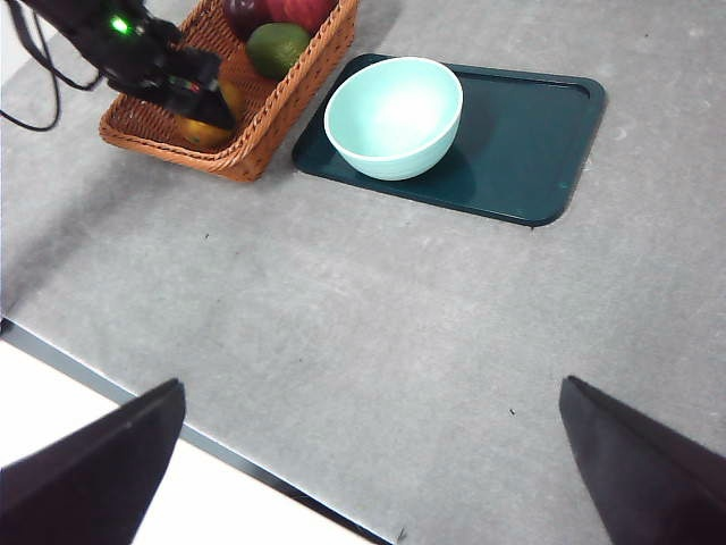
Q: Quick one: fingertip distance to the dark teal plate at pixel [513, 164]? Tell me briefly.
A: About 365mm.
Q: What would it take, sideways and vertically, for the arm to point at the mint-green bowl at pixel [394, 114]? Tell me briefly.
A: Slide 21mm to the right and 35mm up.
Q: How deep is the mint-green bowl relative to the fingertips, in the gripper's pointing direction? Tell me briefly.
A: 409mm from the fingertips.
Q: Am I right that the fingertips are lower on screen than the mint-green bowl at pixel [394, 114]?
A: Yes.
